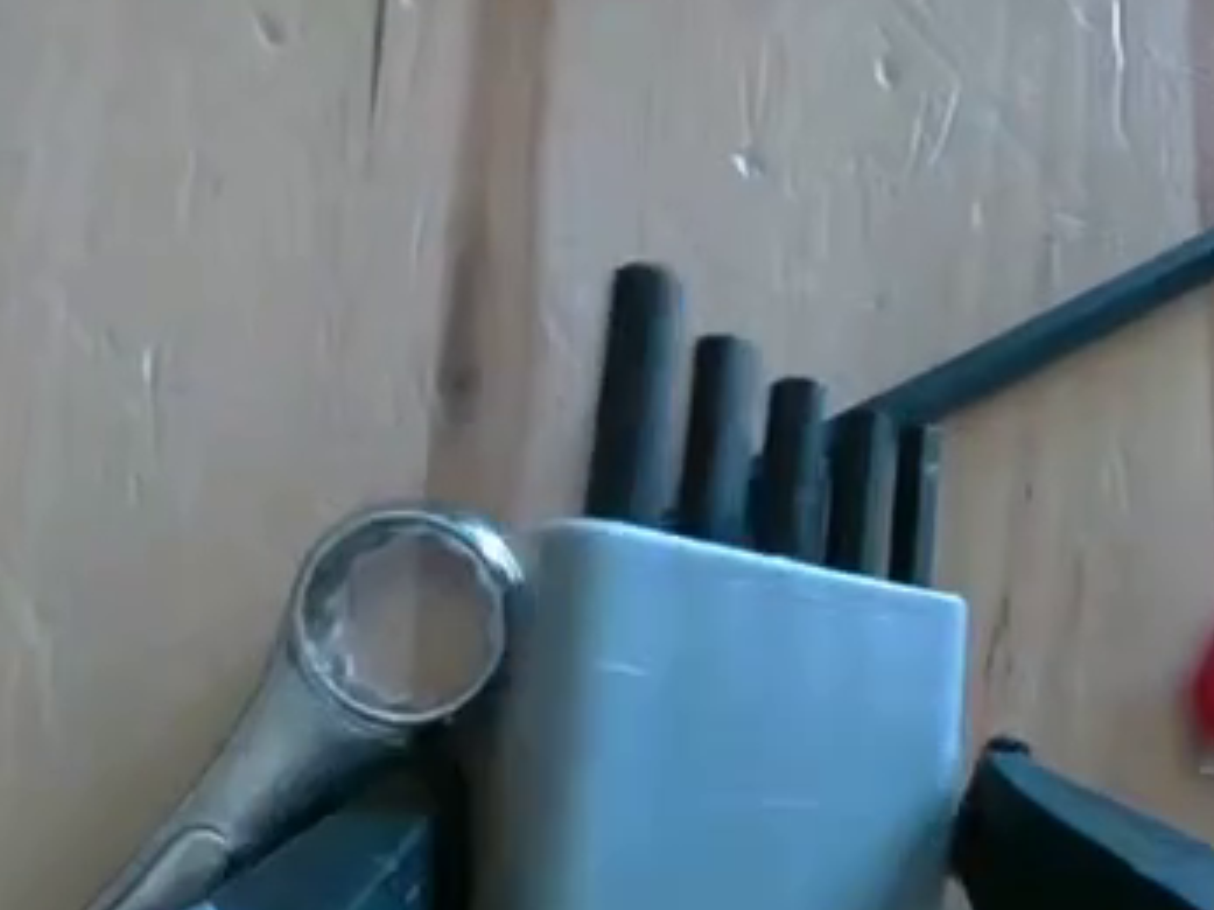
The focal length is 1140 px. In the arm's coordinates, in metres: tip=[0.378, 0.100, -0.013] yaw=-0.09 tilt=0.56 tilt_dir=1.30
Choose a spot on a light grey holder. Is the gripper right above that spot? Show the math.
Light grey holder: pixel (718, 817)
Where the gripper would land: (725, 806)
Gap right in the image ≈ -0.005 m
Gap up in the image ≈ 0.000 m
Image right, in the arm's axes = (cos(yaw), sin(yaw)) = (cos(-0.09), sin(-0.09)) = (0.996, -0.090)
Image up, in the arm's axes = (-sin(yaw), cos(yaw)) = (0.090, 0.996)
Move = gap right × image right + gap up × image up = -0.005 × (0.996, -0.090) + 0.000 × (0.090, 0.996) = (-0.005, 0.000) m
Goal = tip + move = (0.378, 0.100) + (-0.005, 0.000) = (0.373, 0.100) m
Distance to move = √((-0.005)² + 0.000²) = 0.005 m
Lined up (within 0.02 m)? 0.005 < 0.02, so yes
